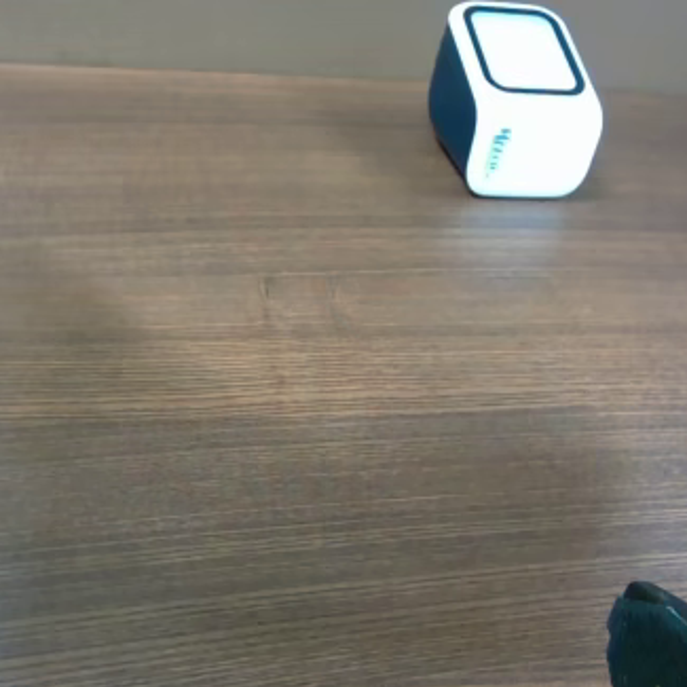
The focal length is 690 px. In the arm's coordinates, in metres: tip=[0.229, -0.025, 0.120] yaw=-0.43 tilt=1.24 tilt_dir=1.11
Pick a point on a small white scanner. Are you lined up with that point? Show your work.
Small white scanner: at (514, 104)
Spot straight below the gripper: below the picture
Gap right in the picture ~ 0.165 m
Gap up in the picture ~ 0.386 m
Picture right, in the arm's axes = (cos(yaw), sin(yaw)) = (cos(-0.43), sin(-0.43)) = (0.909, -0.417)
Picture up, in the arm's axes = (-sin(yaw), cos(yaw)) = (0.417, 0.909)
Move = gap right * picture right + gap up * picture up = 0.165 * (0.909, -0.417) + 0.386 * (0.417, 0.909) = (0.311, 0.282) m
New position = tip + move = (0.229, -0.025) + (0.311, 0.282) = (0.540, 0.257) m
Length of the move = sqrt(0.311**2 + 0.282**2) = 0.420 m
Lined up (within 0.02 m)? 0.420 >= 0.02, so no
